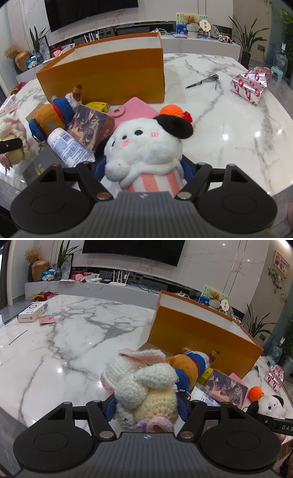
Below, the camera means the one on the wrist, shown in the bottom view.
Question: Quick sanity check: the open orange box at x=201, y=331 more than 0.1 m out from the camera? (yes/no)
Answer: Yes

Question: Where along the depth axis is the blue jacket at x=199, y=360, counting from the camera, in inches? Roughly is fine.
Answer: ~9 in

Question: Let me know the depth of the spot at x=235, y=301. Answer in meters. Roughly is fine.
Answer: ~1.35 m

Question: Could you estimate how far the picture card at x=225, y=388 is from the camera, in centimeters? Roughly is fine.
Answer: ~22 cm

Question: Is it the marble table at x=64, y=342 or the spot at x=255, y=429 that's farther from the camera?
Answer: The marble table at x=64, y=342

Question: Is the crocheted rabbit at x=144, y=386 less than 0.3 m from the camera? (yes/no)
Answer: Yes

